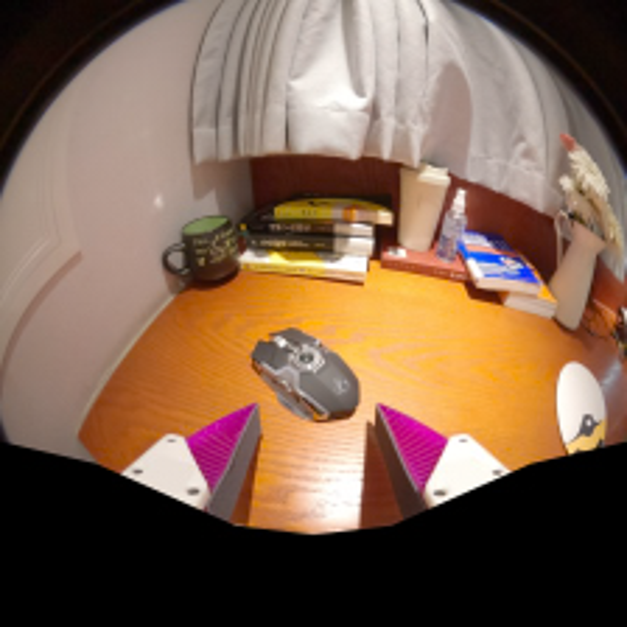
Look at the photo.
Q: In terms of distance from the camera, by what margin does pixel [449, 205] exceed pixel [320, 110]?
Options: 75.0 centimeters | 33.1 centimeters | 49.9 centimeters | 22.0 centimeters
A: 22.0 centimeters
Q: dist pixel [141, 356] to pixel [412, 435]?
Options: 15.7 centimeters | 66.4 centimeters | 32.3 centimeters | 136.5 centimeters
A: 32.3 centimeters
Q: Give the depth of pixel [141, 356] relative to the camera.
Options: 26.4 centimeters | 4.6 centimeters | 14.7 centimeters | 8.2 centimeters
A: 26.4 centimeters
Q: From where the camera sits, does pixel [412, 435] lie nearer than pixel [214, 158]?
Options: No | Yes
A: Yes
